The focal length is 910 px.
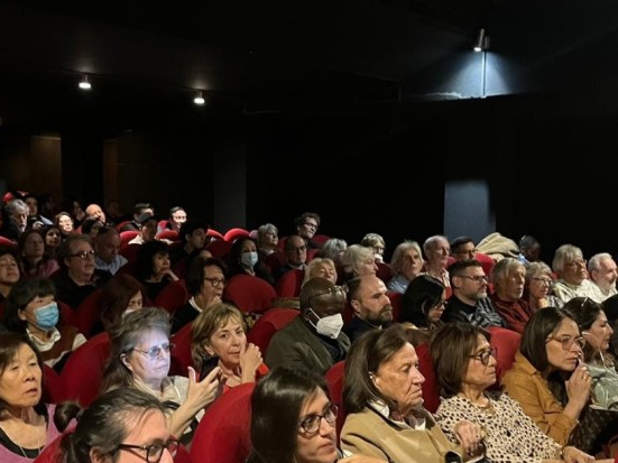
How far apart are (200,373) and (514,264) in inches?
111

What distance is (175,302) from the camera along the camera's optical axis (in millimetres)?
5574

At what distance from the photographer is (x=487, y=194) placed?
1076 centimetres

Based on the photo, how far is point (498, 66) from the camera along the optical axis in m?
10.1

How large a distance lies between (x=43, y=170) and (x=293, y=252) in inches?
519

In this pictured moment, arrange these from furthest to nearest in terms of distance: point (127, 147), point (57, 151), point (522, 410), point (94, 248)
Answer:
point (57, 151), point (127, 147), point (94, 248), point (522, 410)

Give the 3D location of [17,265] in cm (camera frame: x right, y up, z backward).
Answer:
(-164, -19, -504)

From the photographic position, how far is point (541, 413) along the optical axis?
12.1 ft

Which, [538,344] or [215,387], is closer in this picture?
[215,387]

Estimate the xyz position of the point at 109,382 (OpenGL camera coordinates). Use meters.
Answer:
(-0.73, -0.55, -3.26)

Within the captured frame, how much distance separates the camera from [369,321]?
4.62 m

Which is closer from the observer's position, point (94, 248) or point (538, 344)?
point (538, 344)

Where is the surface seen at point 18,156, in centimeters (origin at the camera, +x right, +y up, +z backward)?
(-635, 164, -1964)

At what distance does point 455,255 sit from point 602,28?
10.2 feet

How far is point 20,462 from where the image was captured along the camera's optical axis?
258 cm

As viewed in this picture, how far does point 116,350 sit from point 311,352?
1004 millimetres

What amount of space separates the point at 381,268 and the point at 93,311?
305 cm

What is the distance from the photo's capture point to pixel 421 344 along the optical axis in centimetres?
387

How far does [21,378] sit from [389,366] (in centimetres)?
116

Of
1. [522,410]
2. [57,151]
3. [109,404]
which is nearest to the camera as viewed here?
[109,404]

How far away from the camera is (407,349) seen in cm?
297

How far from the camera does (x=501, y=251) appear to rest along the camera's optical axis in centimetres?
956

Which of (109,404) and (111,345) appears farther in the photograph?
(111,345)
